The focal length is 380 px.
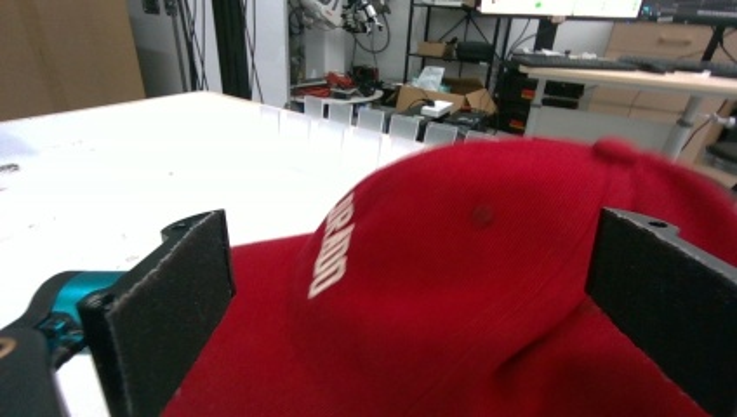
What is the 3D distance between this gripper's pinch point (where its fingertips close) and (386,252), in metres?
0.033

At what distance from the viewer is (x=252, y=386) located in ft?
0.490

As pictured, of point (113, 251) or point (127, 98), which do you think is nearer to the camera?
point (113, 251)

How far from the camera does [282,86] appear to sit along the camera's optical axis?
2.580 m

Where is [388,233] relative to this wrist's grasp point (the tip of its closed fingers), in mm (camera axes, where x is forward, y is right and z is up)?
(35, -1, -4)

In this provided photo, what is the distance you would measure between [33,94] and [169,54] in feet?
2.091

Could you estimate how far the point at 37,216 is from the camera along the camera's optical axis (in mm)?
296

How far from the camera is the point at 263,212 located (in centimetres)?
31.8

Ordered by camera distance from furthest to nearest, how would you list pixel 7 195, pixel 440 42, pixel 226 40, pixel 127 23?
1. pixel 440 42
2. pixel 127 23
3. pixel 226 40
4. pixel 7 195

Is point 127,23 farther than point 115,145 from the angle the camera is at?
Yes

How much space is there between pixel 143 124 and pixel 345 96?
2683mm

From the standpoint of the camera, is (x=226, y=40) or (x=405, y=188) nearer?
(x=405, y=188)

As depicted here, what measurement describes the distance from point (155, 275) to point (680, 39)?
2.622 metres

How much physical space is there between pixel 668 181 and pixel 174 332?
0.173m

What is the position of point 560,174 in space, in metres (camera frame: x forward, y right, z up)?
(0.142, 0.072, 0.012)

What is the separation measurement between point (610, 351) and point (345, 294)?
0.086m

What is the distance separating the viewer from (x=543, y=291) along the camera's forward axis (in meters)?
0.119

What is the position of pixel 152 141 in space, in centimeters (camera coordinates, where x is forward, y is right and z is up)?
(45.8, -26.3, 8.1)

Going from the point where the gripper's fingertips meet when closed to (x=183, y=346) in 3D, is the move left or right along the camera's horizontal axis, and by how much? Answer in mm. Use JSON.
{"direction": "left", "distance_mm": 44}

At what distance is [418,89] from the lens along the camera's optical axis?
2.785 m

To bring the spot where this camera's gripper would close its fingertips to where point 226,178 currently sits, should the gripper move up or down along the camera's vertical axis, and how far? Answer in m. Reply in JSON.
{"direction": "up", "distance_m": 0.036}

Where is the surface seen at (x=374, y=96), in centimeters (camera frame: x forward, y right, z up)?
(327.5, 5.4, 96.5)

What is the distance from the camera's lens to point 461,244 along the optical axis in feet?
0.443

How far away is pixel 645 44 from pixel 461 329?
100.44 inches

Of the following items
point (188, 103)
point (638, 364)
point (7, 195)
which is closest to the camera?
point (638, 364)

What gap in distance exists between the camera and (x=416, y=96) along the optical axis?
281.1 cm

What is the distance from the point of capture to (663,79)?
1222mm
